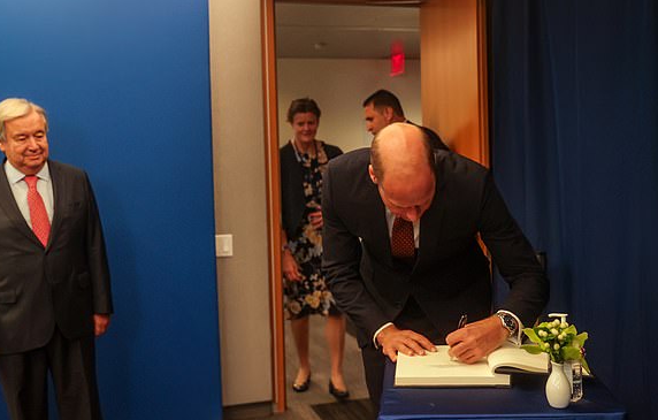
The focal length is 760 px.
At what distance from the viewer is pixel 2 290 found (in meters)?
2.85

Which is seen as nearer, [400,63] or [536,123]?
[536,123]

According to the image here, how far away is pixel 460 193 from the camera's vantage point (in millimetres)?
2155

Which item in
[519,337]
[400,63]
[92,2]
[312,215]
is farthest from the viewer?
[400,63]

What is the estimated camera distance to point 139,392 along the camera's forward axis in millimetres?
3478

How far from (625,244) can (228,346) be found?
2024 mm

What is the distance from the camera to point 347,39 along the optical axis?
22.7 ft

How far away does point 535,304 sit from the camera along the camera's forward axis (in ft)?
6.82

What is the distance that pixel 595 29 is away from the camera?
2.86 m

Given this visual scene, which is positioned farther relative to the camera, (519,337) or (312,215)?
(312,215)

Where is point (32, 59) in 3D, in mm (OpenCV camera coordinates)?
(-1271, -646, 3225)

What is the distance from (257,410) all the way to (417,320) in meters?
1.85

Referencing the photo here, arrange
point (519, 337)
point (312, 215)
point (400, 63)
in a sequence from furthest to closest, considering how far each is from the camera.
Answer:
point (400, 63) → point (312, 215) → point (519, 337)

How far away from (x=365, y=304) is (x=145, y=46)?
1747 millimetres

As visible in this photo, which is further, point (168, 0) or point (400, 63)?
point (400, 63)

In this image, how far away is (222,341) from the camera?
384 cm

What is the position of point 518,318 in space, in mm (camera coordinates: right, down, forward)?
(504, 288, 2024)

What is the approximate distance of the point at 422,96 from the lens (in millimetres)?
4508

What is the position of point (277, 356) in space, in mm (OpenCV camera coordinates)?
(-273, 780, 4029)

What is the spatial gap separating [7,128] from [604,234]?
2281 millimetres

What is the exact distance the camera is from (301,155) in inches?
171

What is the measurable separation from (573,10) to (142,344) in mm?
2350

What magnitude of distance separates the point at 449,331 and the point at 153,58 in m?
1.90
